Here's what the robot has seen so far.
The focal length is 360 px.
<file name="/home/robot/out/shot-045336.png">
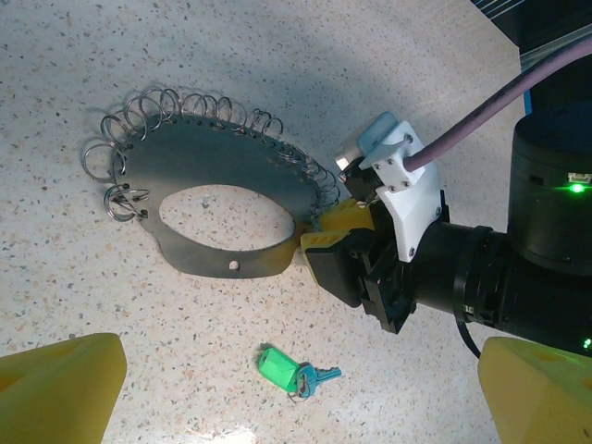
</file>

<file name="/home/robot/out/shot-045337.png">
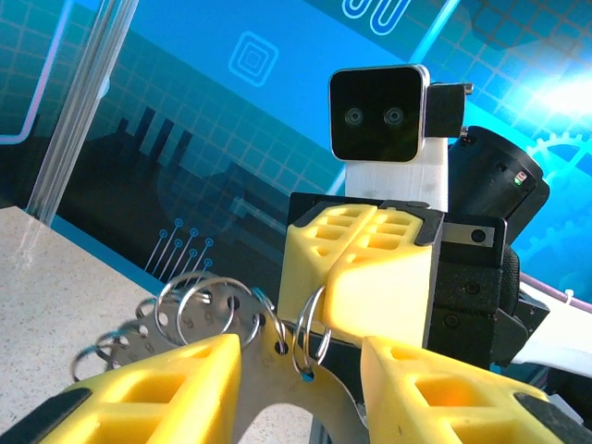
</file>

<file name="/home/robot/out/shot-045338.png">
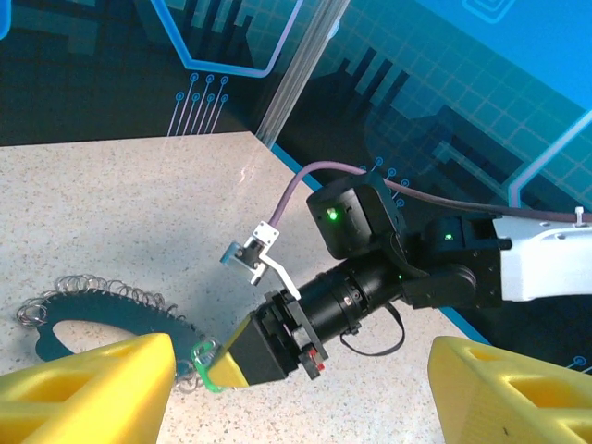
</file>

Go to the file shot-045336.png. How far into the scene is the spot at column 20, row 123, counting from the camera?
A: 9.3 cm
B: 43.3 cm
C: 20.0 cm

C

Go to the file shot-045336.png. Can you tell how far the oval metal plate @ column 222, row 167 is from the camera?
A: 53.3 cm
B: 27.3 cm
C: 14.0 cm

B

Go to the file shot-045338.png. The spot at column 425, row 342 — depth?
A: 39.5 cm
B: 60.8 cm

B

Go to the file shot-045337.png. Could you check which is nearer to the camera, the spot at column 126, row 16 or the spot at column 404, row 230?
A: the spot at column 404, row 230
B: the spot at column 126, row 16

A

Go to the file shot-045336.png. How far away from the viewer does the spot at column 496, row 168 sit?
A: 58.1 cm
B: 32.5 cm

A

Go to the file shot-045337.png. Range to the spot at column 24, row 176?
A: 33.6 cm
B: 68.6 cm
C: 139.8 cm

B

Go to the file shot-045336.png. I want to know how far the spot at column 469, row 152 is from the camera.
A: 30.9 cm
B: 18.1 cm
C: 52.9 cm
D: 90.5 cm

C

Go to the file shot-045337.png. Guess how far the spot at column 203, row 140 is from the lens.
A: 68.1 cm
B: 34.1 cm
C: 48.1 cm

A

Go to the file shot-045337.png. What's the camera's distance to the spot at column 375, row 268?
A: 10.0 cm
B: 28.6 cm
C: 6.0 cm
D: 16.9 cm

A

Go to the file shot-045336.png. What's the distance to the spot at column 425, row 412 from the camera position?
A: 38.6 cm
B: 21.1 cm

A

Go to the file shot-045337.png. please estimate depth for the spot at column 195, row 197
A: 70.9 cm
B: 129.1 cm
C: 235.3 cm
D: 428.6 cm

A

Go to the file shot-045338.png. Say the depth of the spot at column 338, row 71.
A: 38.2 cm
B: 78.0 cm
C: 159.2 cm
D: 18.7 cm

B

